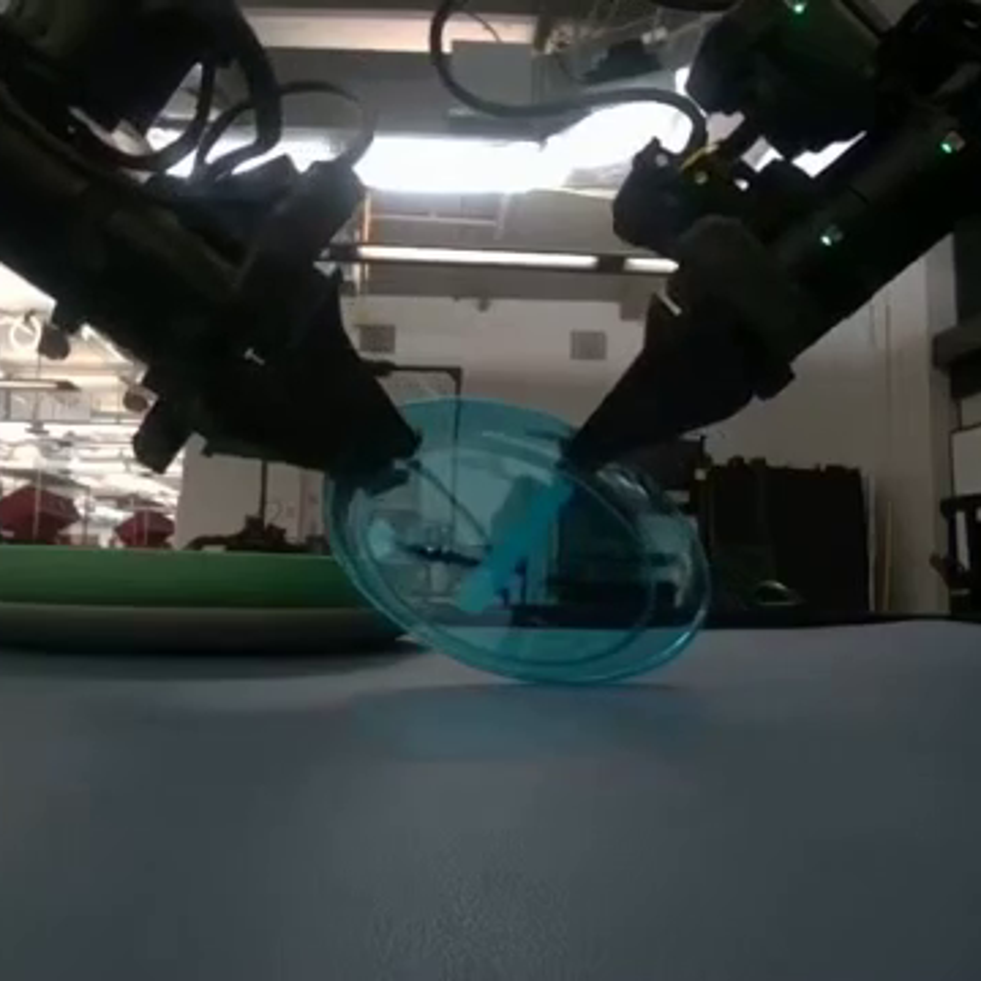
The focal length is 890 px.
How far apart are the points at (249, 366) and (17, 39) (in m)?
0.14
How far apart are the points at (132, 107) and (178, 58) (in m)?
0.03
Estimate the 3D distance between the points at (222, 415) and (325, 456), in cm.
4.7
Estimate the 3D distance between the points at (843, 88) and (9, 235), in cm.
33.2
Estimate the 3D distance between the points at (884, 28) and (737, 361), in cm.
16.3
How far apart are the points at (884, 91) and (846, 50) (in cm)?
3.4
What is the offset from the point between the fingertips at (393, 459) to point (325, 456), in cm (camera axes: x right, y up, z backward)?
-2.9, 0.1, 0.3
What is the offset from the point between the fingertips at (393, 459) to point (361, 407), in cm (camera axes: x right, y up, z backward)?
-1.2, 2.0, 2.7
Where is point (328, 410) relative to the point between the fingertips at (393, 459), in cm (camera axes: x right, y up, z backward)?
-2.3, 1.8, 4.0
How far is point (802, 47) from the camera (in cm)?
36.7
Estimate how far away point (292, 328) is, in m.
0.33
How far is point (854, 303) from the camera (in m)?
0.38
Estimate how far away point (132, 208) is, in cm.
33.0
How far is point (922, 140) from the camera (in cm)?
35.9
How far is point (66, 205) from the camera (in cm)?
32.0
